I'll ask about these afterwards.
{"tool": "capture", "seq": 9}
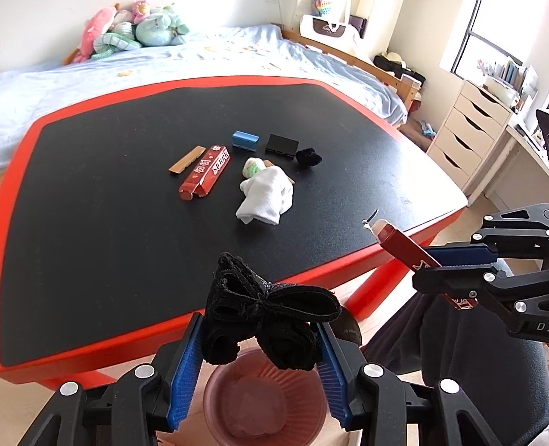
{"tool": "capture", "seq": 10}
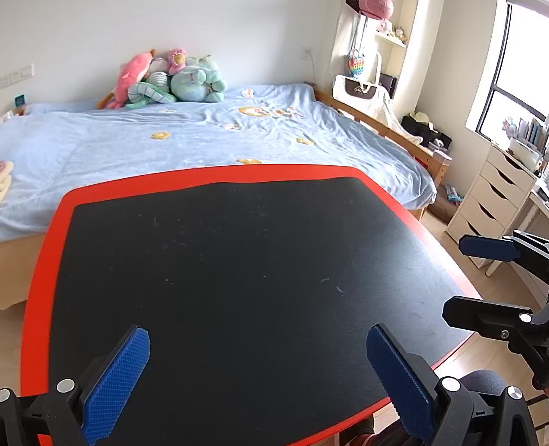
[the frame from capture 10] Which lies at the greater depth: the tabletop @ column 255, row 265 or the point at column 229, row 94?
The point at column 229, row 94
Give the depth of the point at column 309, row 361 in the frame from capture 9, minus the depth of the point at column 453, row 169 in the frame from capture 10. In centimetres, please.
-175.0 cm
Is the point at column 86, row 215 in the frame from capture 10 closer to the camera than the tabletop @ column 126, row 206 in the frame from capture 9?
No
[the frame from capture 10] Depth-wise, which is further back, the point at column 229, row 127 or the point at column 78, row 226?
The point at column 229, row 127
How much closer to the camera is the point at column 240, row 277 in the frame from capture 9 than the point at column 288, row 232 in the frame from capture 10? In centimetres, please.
32.7 cm
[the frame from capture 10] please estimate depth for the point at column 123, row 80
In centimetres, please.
~102.7 cm
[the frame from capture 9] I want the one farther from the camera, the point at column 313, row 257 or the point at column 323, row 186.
The point at column 323, row 186
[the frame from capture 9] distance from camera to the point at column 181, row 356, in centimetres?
~7.9 cm
